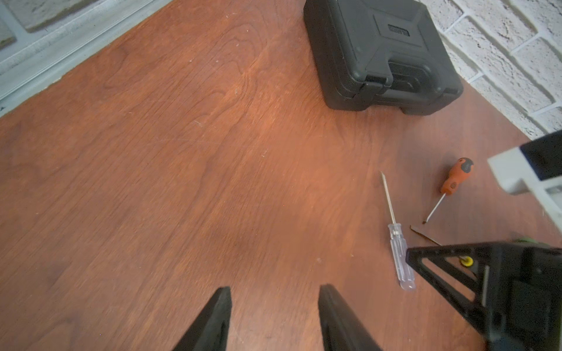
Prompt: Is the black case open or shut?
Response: Shut.

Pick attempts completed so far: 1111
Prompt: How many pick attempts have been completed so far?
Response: 1111 pick attempts have been completed so far.

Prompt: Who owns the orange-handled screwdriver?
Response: Can't tell from the photo.

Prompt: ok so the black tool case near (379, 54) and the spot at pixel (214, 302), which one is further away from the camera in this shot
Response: The black tool case near (379, 54)

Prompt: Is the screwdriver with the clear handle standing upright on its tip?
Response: No, it is lying flat on the surface.

